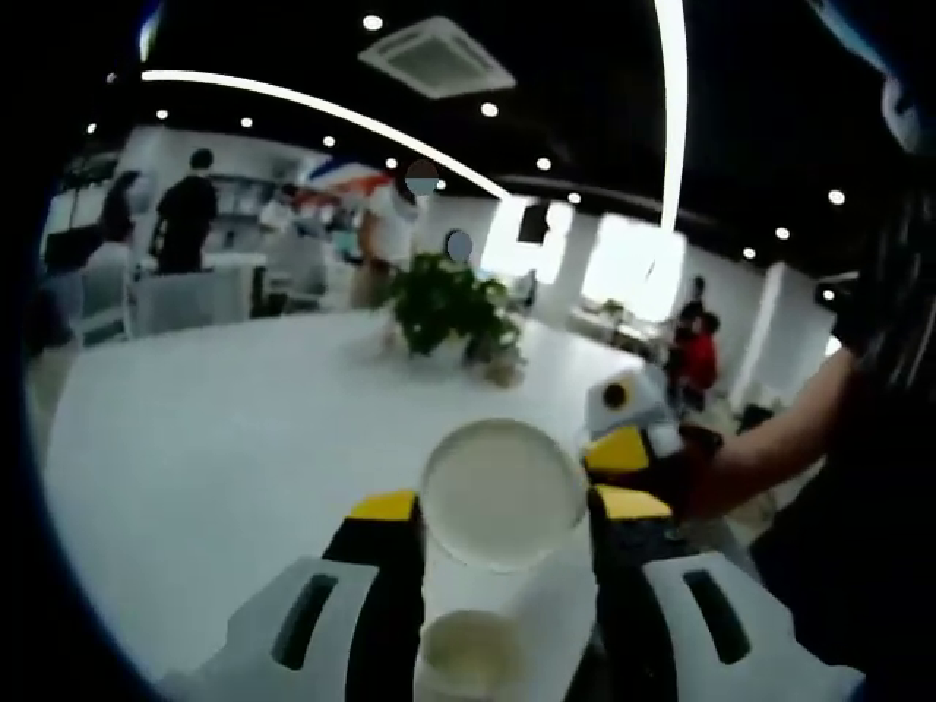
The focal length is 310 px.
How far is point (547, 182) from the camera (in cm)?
466.9
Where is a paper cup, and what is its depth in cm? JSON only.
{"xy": [502, 490], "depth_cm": 10.7}
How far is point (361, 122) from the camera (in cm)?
266.5
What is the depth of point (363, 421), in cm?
54.8
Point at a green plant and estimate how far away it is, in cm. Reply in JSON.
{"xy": [440, 303], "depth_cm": 73.0}
